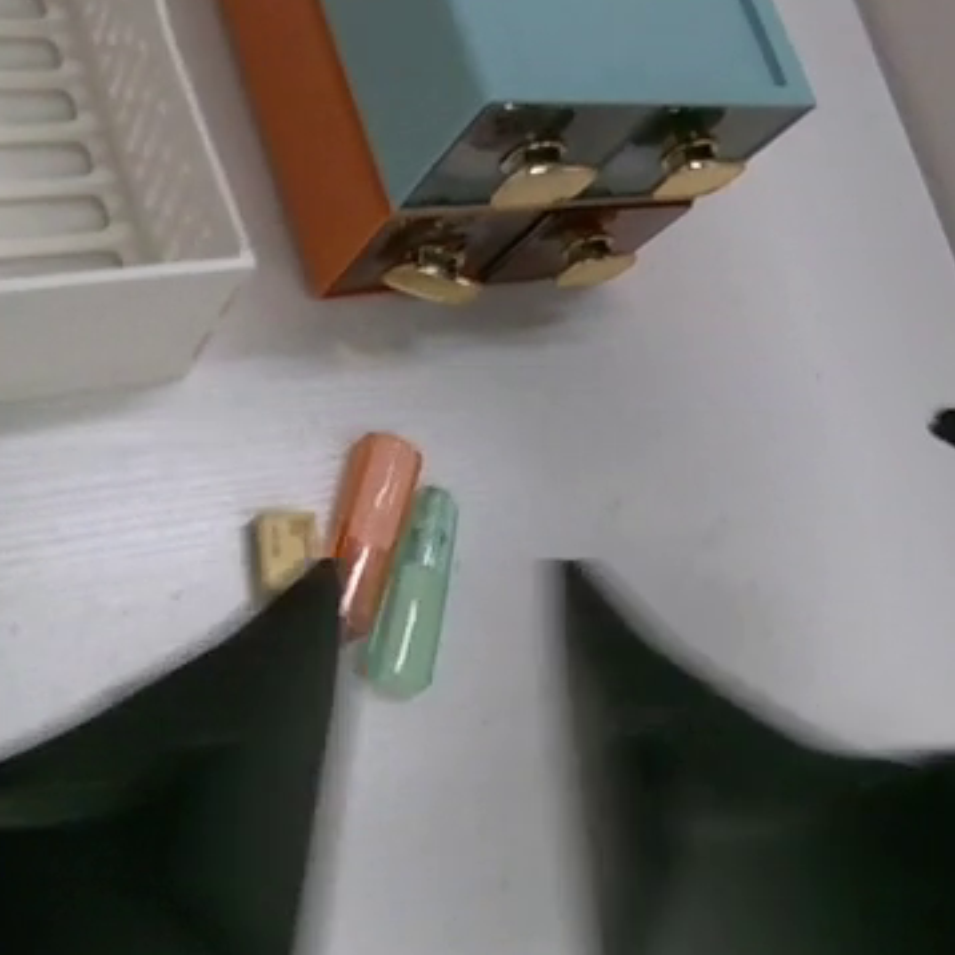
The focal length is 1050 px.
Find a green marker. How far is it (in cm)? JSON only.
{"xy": [412, 612], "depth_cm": 40.5}
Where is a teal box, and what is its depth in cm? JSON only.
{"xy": [556, 22], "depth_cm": 35.0}
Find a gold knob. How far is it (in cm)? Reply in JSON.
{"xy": [537, 172], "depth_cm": 35.8}
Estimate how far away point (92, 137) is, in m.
0.41
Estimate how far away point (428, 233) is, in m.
0.41
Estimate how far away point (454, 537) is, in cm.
44.0
